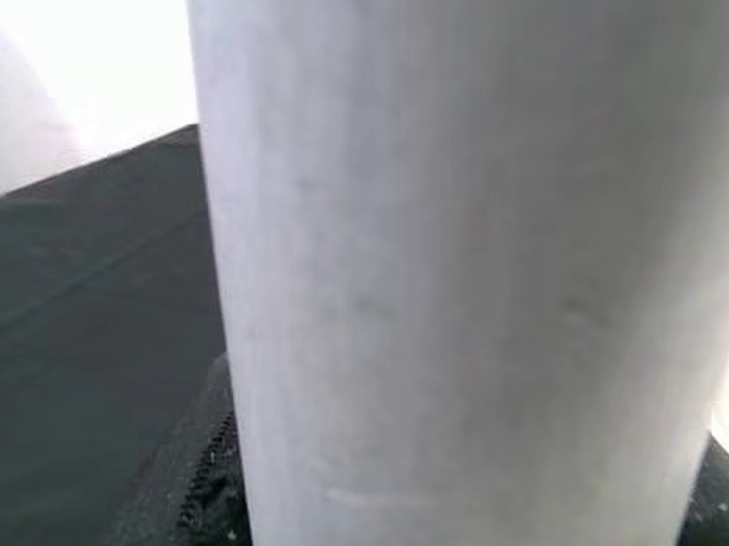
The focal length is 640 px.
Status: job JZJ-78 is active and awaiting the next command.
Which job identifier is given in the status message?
The job identifier given is JZJ-78.
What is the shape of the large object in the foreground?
Cylindrical, tapering slightly downwards
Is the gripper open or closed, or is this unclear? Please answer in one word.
Unclear
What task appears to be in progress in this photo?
Unclear from this view
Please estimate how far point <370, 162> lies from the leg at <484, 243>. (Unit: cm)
Approx. 1.0cm
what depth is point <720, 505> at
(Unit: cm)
Approx. 6.4cm
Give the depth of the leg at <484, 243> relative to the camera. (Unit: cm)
Approx. 4.6cm
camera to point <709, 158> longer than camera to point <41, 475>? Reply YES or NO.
NO
